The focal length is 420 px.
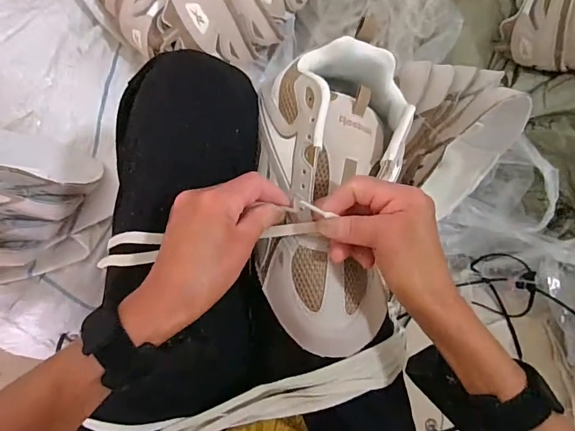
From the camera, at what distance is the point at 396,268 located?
27.0cm

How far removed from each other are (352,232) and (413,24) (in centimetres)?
52.0

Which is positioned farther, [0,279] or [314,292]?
[0,279]

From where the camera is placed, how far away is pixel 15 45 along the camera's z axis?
0.643 metres

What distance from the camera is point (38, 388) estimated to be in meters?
0.234

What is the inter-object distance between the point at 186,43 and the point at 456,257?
1.706ft

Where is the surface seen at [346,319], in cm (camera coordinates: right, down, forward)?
(4.5, 8.0, 31.9)

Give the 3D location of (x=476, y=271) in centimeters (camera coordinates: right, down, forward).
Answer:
(30.7, 9.1, 67.8)

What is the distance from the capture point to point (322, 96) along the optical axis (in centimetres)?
29.7

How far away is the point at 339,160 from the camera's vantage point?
327mm

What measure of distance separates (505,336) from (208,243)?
625mm

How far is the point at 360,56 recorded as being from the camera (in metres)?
0.356

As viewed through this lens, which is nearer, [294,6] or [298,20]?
[294,6]

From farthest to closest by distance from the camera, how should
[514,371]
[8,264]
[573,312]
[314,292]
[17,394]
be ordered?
1. [573,312]
2. [8,264]
3. [314,292]
4. [514,371]
5. [17,394]

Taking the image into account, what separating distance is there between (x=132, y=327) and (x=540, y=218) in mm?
607

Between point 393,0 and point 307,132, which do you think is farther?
point 393,0

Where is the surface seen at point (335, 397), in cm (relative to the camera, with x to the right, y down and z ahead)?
(3.9, 14.5, 33.4)

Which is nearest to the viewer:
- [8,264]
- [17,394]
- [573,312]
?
[17,394]

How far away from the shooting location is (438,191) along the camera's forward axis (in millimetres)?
669

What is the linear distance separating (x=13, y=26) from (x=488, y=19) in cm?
73.2

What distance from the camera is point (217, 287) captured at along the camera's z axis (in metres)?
0.266

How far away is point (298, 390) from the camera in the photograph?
335 mm

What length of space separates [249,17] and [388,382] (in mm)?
480
